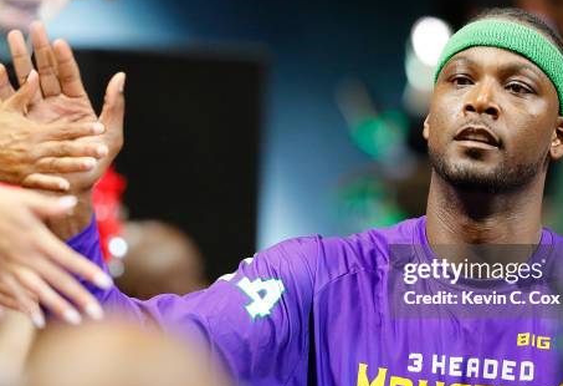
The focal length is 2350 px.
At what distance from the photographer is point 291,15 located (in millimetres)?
13524

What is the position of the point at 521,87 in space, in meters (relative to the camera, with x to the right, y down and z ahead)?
(0.66, -0.29, 6.44)

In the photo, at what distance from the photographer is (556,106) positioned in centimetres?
659

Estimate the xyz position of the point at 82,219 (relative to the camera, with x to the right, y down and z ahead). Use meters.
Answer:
(-0.49, 0.07, 5.76)

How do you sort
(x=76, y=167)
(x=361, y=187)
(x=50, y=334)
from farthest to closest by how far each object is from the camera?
(x=361, y=187) → (x=76, y=167) → (x=50, y=334)

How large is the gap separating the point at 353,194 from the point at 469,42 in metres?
5.79

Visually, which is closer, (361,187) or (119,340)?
(119,340)

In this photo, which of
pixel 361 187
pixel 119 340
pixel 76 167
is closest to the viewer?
pixel 119 340

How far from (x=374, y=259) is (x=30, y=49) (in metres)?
1.22

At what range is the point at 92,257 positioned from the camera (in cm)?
581

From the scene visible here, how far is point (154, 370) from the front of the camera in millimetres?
3271

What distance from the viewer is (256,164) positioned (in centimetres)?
946

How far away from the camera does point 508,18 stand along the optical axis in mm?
6590

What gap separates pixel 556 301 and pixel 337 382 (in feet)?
2.14

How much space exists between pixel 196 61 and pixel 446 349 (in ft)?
11.6

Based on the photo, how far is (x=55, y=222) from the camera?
569cm

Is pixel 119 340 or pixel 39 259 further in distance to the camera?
pixel 39 259

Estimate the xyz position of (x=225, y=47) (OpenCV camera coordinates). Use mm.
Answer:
(-230, -595, 9658)

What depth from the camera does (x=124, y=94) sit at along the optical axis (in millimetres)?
9095

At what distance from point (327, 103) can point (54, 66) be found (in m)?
7.59

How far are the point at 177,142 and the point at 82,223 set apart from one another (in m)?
3.66

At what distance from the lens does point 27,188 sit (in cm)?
573
